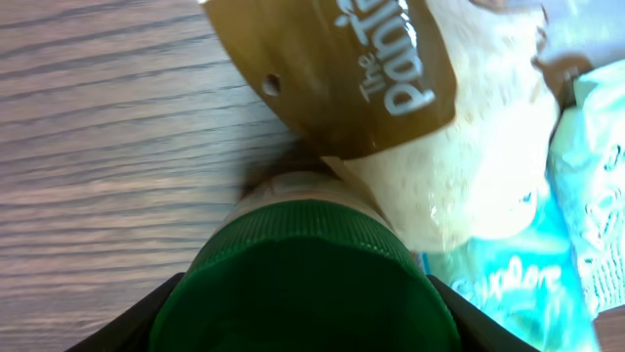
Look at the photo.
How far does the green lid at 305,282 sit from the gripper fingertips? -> ~3.4 centimetres
